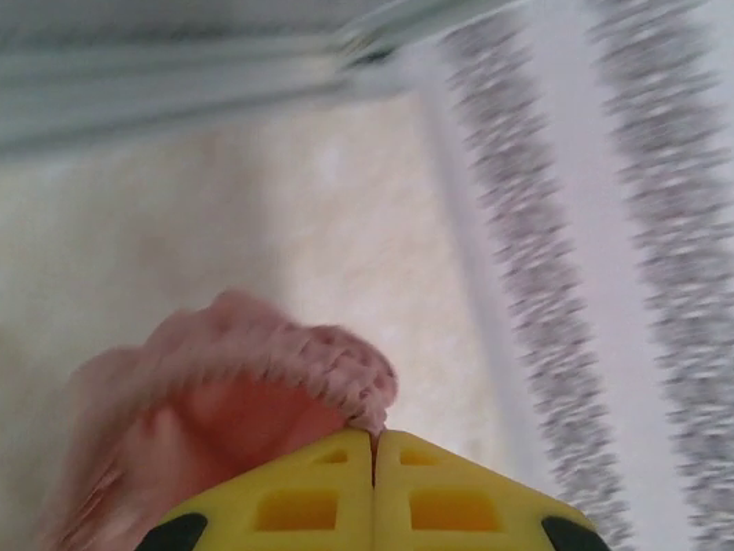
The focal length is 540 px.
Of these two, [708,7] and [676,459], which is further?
[676,459]

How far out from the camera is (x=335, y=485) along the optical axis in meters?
0.07

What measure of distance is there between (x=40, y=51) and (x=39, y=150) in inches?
2.16

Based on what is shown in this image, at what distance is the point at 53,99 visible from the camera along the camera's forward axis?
279 millimetres

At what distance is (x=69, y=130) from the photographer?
284 millimetres

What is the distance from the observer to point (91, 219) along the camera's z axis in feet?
0.93

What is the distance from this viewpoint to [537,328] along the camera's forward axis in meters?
0.56

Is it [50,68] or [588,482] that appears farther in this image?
[588,482]

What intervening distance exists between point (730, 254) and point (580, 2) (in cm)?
23.8

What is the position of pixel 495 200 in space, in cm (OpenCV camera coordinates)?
(12.7, -7.5, 53.7)

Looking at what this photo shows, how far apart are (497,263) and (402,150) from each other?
15.8 centimetres

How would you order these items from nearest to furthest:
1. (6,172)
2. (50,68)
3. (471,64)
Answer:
(6,172)
(50,68)
(471,64)

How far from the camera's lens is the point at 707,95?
403mm

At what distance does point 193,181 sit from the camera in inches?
13.07

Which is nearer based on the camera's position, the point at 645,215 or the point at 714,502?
the point at 645,215

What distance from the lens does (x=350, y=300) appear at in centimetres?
43.3

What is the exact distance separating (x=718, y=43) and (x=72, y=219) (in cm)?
44.7

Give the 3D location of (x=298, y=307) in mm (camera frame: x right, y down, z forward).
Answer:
(-49, 23, 390)

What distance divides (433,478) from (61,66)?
1.006 feet

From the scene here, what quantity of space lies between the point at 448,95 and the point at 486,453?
1.216 feet

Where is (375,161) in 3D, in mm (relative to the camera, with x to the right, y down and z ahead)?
(7, -99, 469)

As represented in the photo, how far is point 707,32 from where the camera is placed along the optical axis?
38.8 cm

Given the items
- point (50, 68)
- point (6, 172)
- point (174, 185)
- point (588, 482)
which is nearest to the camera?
point (6, 172)
